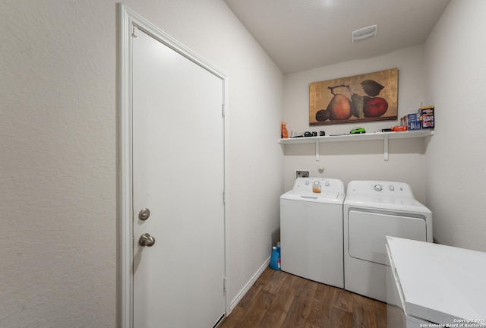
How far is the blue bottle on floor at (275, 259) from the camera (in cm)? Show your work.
Edge pixels: (274, 246), (274, 269)
Actual span ≈ 29.6 cm
Apparent span = 269 − 246 = 23 px
Focal length ≈ 190 px
Depth = focal length × actual span ÷ apparent span = 190 × 29.6 ÷ 23 = 244.5 cm
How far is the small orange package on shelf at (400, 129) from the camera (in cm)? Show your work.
Edge pixels: (391, 128), (407, 128)
Actual span ≈ 17.9 cm
Apparent span = 407 − 391 = 16 px
Depth = focal length × actual span ÷ apparent span = 190 × 17.9 ÷ 16 = 212.6 cm
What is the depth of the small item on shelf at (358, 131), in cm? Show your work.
Edge pixels: (349, 131), (365, 131)
Actual span ≈ 20.1 cm
Apparent span = 365 − 349 = 16 px
Depth = focal length × actual span ÷ apparent span = 190 × 20.1 ÷ 16 = 238.7 cm
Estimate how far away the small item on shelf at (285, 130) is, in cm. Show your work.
Edge pixels: (284, 122), (285, 138)
Actual span ≈ 24.8 cm
Apparent span = √((285 − 284)² + (138 − 122)²) = 16 px
Depth = focal length × actual span ÷ apparent span = 190 × 24.8 ÷ 16 = 294.5 cm
